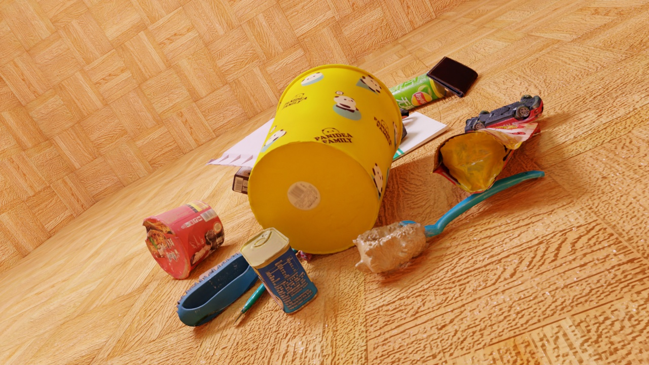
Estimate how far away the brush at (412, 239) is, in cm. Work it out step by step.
Opposite edges: (355, 245), (544, 172)
Physical size parallel to the image plane ≈ 24.3 cm
Size in pixels = sqrt((544 - 355)^2 + (245 - 172)^2) = 203 px
Focal length ≈ 470 px
Distance = focal length * physical size / size in pixels = 470 * 24.3 / 203 = 56.3 cm
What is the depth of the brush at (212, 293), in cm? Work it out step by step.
Opposite edges: (180, 319), (248, 263)
Physical size parallel to the image plane ≈ 13.0 cm
Size in pixels = sqrt((248 - 180)^2 + (319 - 263)^2) = 88 px
Distance = focal length * physical size / size in pixels = 470 * 13.0 / 88 = 69.4 cm
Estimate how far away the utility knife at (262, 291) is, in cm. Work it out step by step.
Opposite edges: (295, 249), (233, 323)
Physical size parallel to the image plane ≈ 14.0 cm
Size in pixels = sqrt((295 - 233)^2 + (323 - 249)^2) = 97 px
Distance = focal length * physical size / size in pixels = 470 * 14.0 / 97 = 67.8 cm
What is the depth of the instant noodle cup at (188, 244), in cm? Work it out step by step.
Opposite edges: (150, 253), (223, 227)
Physical size parallel to the image plane ≈ 15.4 cm
Size in pixels = sqrt((223 - 150)^2 + (253 - 227)^2) = 77 px
Distance = focal length * physical size / size in pixels = 470 * 15.4 / 77 = 94.0 cm
